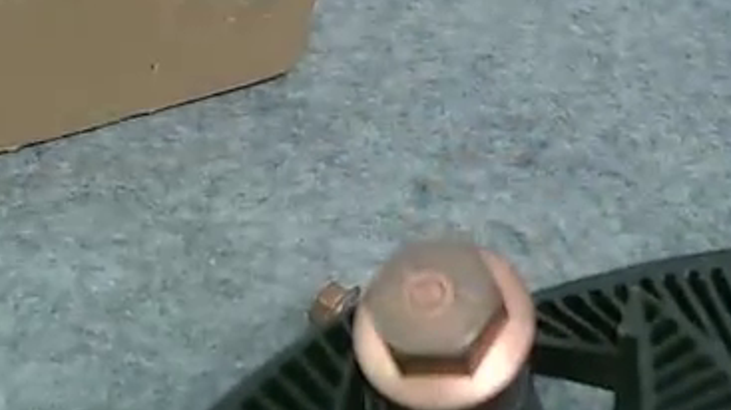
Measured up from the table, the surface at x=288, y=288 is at 0.0 inches.
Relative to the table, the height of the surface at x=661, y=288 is 5.9 inches.
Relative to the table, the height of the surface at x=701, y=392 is 6.5 inches.
